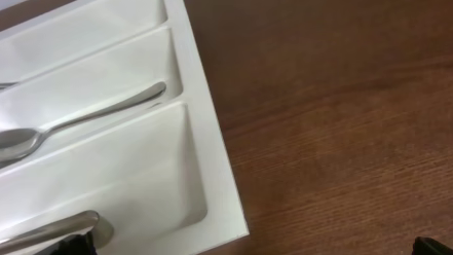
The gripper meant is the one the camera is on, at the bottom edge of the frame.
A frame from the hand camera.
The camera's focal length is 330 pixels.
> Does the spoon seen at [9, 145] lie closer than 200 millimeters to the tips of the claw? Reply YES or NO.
NO
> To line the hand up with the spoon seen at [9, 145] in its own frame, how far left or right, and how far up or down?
left by 223 millimeters and down by 69 millimeters
